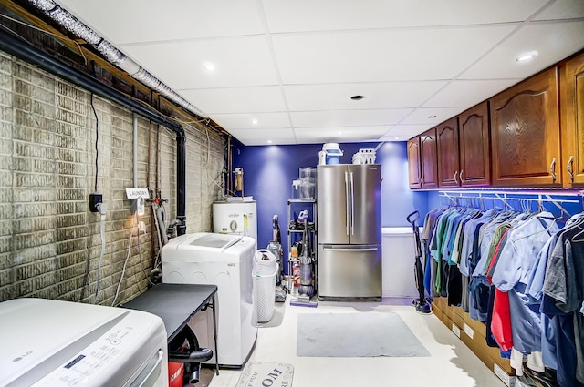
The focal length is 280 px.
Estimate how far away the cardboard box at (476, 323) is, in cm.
248.8
